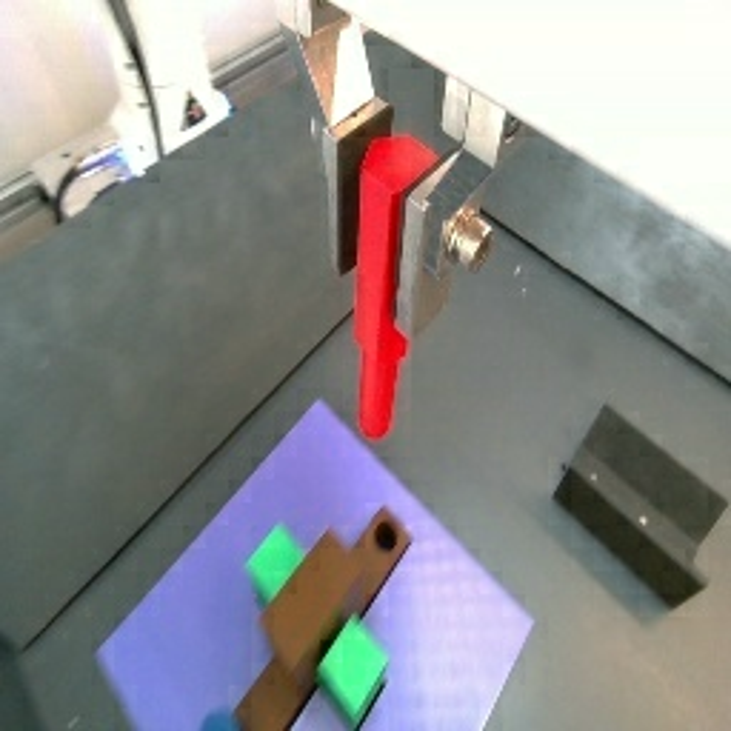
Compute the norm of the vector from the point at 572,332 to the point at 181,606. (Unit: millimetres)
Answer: Estimated: 477mm.
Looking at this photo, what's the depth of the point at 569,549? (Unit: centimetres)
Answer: About 41.7cm from the camera.
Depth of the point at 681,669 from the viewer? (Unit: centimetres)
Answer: Approximately 36.9cm.
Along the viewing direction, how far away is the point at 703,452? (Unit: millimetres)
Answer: Depth: 465mm.
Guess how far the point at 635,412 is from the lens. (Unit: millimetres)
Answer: I'd say 489mm.
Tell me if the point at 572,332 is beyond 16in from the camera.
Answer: Yes
